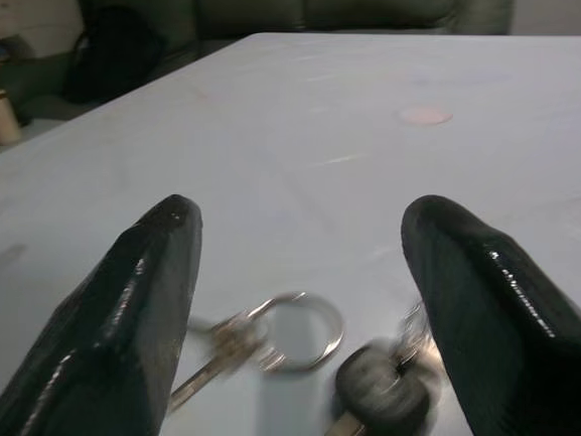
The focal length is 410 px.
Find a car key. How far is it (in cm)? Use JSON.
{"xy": [384, 401], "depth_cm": 13.8}
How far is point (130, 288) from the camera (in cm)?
6.4
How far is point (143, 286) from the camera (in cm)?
6.5
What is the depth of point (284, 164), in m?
0.314
